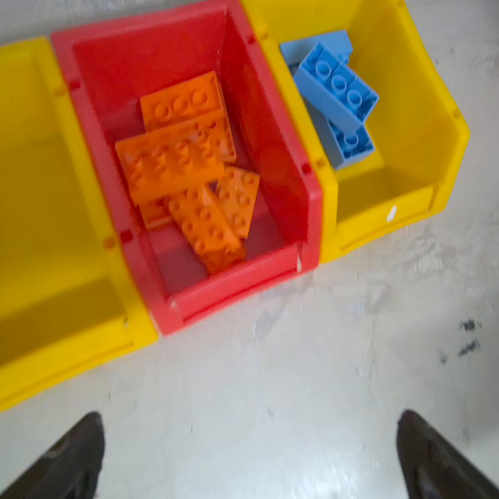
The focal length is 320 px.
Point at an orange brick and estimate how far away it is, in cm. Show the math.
Location: (236, 184)
Edges: (229, 223), (241, 169)
Size in pixels = √((241 - 229)² + (223 - 169)²) = 55 px
Real size ≈ 4.1 cm
Depth = focal length · real size / size in pixels = 320 · 4.1 / 55 = 23.9 cm
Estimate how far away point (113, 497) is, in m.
0.219
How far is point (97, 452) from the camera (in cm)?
8.7
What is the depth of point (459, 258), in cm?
29.7
